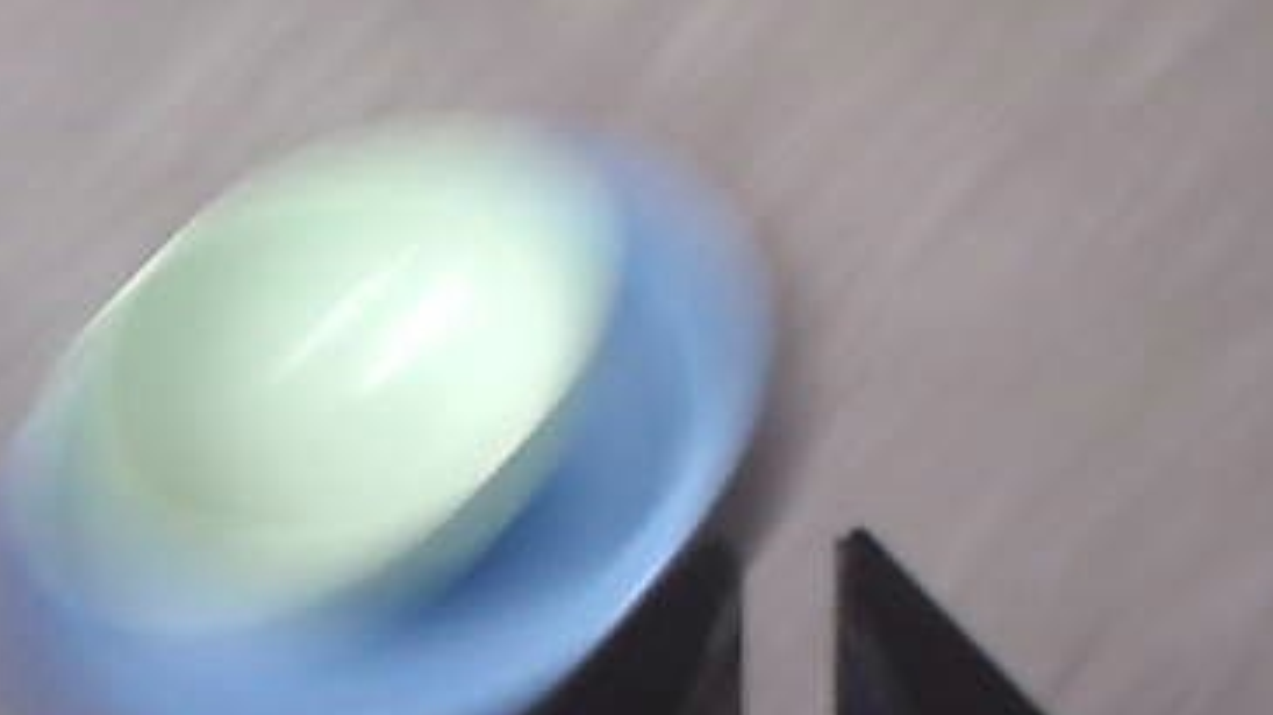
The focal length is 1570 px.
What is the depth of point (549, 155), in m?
0.54
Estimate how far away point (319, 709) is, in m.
0.38
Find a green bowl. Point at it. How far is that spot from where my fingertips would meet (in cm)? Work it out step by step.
Where the fingertips would meet: pixel (793, 589), depth: about 12.3 cm
Green bowl: pixel (329, 381), depth: about 45.7 cm
Forward = object depth - fingertip depth = 45.7 - 12.3 = 33.4 cm
Right of the fingertips: about -13.2 cm
Down from the fingertips: about 2.0 cm
Distance = sqrt(forward^2 + right^2 + down^2) = sqrt(33.4^2 + (-13.2)^2 + 2.0^2) = 36.0 cm
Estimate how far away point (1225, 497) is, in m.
0.41
